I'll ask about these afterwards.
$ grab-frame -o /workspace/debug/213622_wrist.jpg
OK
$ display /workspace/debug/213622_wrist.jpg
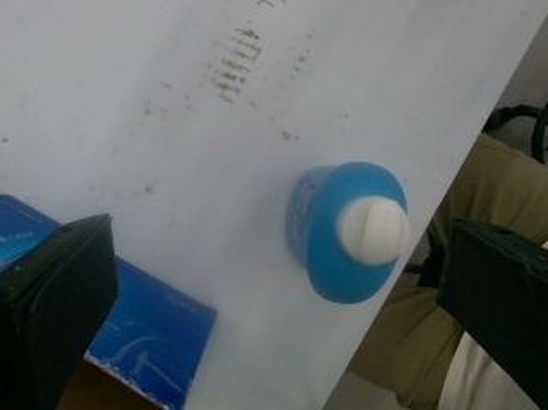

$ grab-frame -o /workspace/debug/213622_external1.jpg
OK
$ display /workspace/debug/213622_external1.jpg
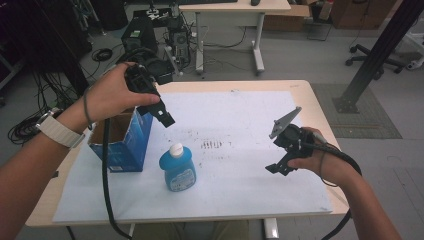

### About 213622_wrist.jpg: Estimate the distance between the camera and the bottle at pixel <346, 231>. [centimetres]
approximately 18.2 cm

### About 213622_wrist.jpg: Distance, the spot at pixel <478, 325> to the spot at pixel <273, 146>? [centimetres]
approximately 29.2 cm

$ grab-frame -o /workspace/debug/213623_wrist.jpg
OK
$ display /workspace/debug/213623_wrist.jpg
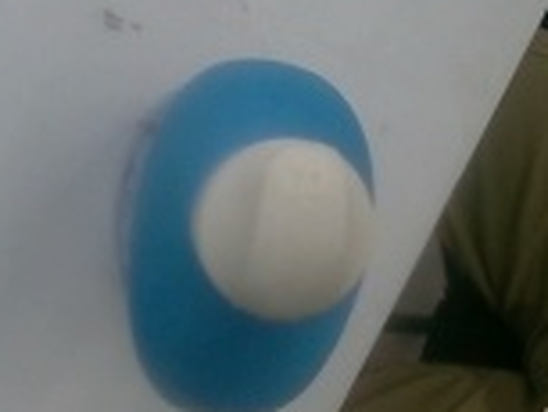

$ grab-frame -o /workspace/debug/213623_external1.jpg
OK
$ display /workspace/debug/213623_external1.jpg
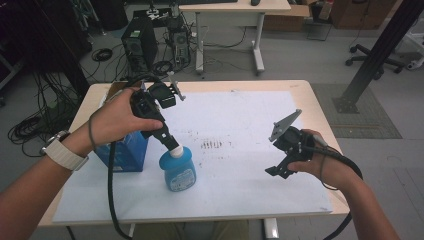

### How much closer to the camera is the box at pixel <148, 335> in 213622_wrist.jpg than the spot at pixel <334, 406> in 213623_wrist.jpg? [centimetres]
9.3 cm

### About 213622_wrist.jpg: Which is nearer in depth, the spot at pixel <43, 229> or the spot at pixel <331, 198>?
the spot at pixel <331, 198>

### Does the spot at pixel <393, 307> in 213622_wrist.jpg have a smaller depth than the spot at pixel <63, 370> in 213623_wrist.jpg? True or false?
false

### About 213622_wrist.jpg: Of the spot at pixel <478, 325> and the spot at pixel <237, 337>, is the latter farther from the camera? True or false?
true

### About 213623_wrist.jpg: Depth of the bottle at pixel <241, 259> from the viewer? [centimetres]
approximately 13.7 cm

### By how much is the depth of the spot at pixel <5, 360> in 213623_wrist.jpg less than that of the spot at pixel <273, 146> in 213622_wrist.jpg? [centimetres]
5.2 cm

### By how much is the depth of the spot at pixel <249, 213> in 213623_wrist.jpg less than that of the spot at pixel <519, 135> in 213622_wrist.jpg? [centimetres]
93.6 cm

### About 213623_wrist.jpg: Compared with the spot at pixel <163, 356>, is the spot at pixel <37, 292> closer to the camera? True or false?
false

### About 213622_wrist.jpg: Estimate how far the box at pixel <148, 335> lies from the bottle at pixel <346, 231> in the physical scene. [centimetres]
approximately 16.1 cm

